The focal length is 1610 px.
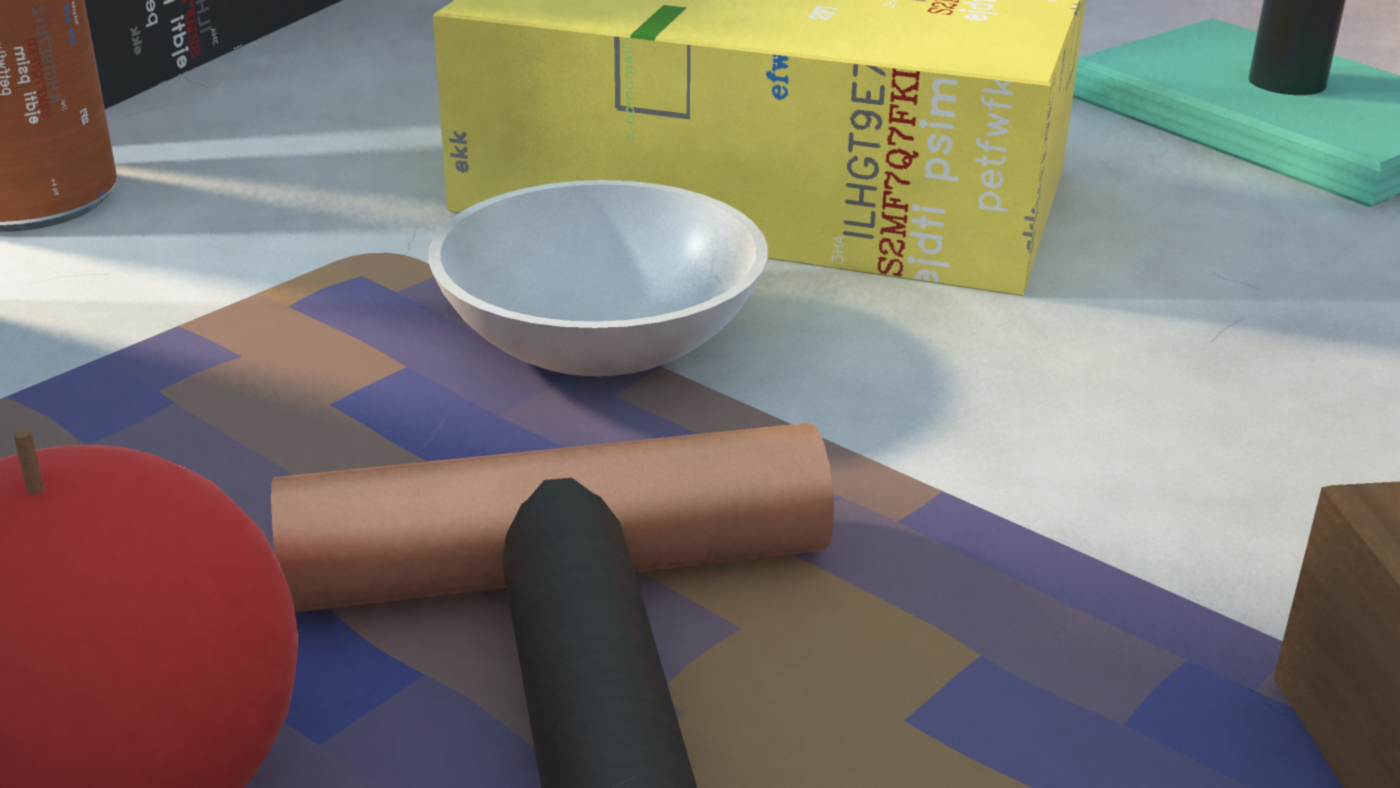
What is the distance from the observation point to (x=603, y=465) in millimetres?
321

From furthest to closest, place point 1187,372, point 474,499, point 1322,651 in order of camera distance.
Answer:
point 1187,372 → point 474,499 → point 1322,651

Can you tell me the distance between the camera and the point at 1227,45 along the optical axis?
587mm

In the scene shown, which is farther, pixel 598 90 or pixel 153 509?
pixel 598 90

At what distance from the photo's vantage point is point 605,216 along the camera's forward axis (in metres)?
0.442

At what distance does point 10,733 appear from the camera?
0.742 ft

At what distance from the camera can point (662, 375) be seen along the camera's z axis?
0.404 meters

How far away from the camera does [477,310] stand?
0.379 metres

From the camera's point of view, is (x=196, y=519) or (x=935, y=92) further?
(x=935, y=92)

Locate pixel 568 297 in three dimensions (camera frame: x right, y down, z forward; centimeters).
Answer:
(-3.5, -2.6, 43.1)

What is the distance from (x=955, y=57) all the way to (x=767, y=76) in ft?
0.166

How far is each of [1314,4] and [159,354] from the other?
0.377m

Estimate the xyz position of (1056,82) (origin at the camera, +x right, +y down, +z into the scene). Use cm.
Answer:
(9.5, -8.3, 43.0)

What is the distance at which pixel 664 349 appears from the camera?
0.383m

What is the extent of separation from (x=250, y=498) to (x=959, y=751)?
0.542ft

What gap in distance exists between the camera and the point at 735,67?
0.437 m

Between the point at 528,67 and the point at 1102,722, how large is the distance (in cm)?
25.3

